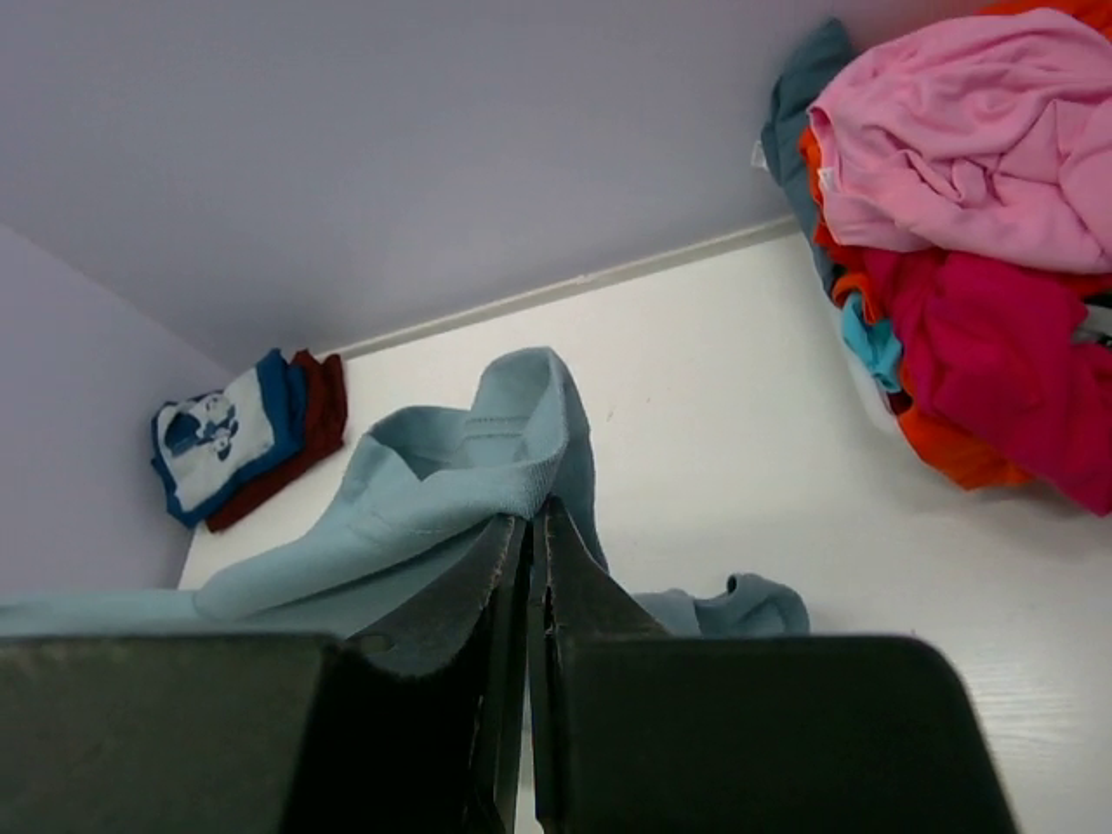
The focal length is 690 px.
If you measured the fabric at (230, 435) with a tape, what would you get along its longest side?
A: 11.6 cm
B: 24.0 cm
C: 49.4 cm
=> B: 24.0 cm
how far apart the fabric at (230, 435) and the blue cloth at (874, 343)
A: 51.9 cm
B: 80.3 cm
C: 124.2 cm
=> B: 80.3 cm
